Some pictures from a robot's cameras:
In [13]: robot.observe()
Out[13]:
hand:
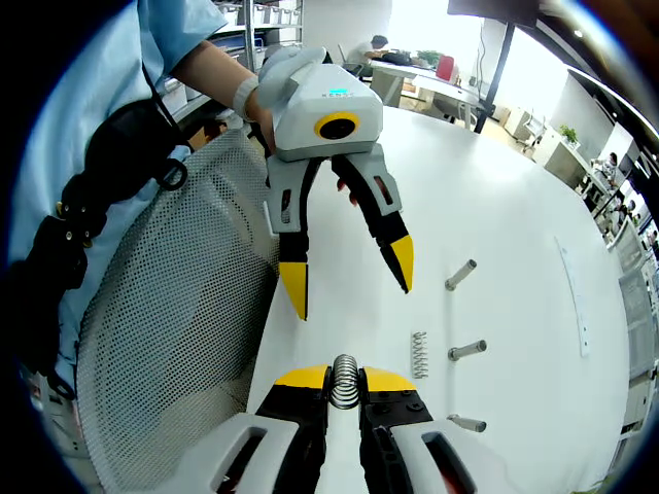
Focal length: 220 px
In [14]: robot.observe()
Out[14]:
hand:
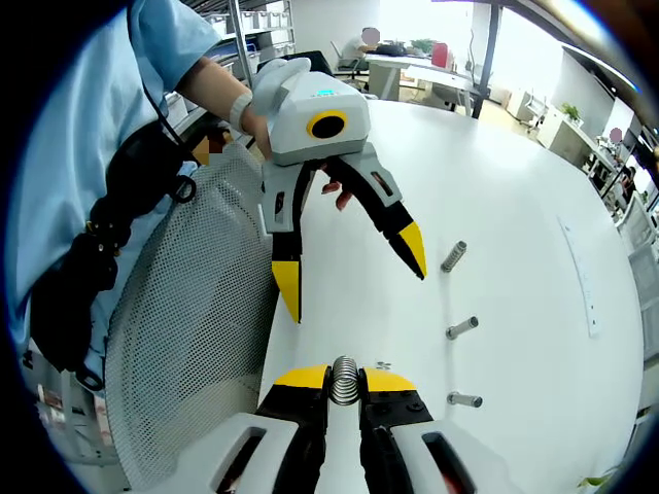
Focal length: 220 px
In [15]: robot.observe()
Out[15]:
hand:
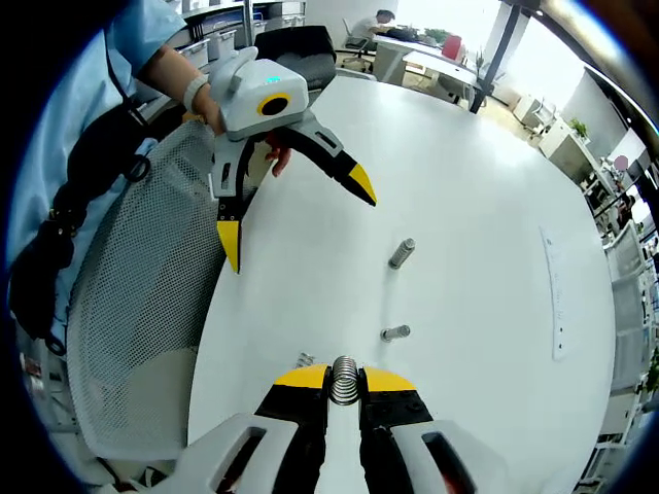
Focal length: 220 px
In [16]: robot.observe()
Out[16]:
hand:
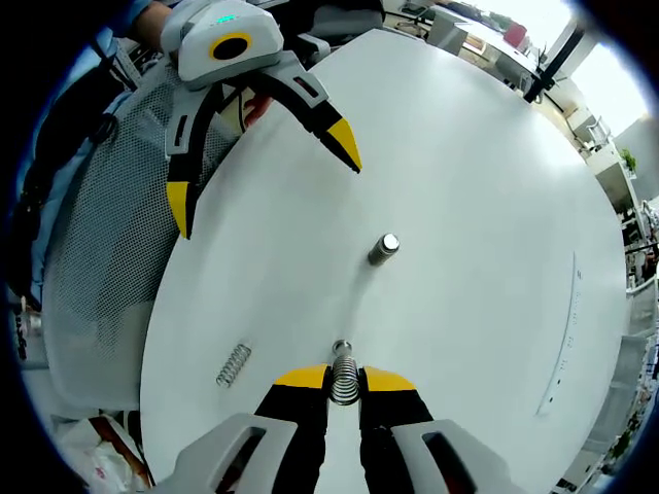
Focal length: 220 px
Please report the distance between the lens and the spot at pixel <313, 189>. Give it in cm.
22.0 centimetres
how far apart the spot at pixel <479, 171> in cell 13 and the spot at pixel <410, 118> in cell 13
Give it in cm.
28.4 centimetres
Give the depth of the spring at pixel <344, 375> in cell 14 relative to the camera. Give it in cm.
10.0 centimetres
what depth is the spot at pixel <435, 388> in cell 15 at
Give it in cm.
21.9 centimetres
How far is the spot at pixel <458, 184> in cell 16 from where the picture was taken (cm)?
23.1 centimetres
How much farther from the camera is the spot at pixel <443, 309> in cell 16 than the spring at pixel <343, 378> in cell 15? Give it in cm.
10.6 centimetres
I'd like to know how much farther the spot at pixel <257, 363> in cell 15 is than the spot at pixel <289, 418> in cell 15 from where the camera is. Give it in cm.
15.8 centimetres
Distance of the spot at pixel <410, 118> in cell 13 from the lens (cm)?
54.1 centimetres
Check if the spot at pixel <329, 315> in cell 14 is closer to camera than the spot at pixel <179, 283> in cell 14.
no
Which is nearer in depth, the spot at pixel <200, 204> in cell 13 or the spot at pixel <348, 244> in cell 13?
the spot at pixel <200, 204> in cell 13
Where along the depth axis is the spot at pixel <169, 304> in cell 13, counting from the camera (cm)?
16.4 centimetres
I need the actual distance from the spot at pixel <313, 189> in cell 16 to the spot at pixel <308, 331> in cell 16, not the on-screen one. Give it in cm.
14.3 centimetres
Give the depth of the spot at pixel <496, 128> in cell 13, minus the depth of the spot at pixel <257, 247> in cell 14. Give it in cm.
239.8 centimetres
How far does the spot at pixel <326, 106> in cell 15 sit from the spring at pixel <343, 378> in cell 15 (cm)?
53.0 centimetres
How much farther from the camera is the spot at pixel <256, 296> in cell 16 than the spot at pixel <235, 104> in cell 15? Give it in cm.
8.1 centimetres
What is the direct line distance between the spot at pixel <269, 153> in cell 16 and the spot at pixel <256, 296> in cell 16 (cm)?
16.6 centimetres
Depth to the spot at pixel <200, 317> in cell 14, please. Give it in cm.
20.8 centimetres
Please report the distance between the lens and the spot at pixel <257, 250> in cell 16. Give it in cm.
20.6 centimetres
